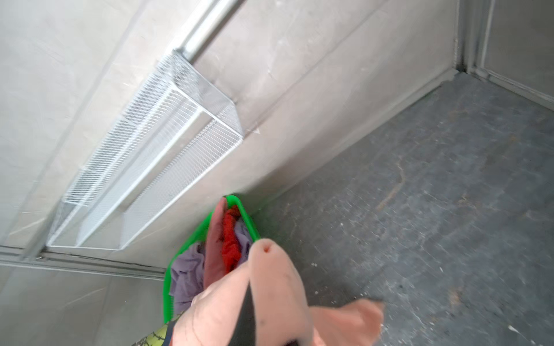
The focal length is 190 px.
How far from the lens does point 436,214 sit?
35.1 cm

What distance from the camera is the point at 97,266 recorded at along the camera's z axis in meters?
0.69

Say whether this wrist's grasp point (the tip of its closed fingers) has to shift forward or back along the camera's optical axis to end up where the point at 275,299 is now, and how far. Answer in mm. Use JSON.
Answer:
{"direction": "back", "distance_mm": 18}

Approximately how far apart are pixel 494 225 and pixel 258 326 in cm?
43.3

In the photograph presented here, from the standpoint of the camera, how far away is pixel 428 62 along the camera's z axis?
431 mm

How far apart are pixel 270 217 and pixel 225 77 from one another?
0.38 m

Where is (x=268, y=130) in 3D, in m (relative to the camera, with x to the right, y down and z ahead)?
(0.005, -0.097, 0.467)

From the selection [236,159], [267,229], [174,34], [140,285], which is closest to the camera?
[174,34]

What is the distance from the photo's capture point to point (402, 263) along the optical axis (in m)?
0.35

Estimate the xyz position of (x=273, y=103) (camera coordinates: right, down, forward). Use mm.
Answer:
(15, -141, 423)

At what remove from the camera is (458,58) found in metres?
0.43

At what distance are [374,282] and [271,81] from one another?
416 mm

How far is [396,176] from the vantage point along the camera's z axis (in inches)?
16.46

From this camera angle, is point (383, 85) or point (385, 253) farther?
point (383, 85)

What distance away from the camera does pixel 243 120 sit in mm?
436

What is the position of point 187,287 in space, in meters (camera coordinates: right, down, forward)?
(-0.225, 0.310, 0.561)

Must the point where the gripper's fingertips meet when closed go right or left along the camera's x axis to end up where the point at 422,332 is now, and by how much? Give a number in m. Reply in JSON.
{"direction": "right", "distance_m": 0.248}

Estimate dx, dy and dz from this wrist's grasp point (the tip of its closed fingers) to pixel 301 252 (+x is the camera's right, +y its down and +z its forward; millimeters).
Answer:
(90, 134, 384)

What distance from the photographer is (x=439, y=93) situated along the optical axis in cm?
43.2

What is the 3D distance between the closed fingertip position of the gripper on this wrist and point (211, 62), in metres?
0.35

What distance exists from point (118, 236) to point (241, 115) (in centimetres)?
42.0

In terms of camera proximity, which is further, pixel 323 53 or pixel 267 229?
pixel 267 229

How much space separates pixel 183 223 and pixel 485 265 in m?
0.71

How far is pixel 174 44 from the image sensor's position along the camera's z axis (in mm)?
311

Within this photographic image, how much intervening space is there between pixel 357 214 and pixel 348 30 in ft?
1.14

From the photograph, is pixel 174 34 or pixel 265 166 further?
pixel 265 166

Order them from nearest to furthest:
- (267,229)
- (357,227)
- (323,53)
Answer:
(323,53) < (357,227) < (267,229)
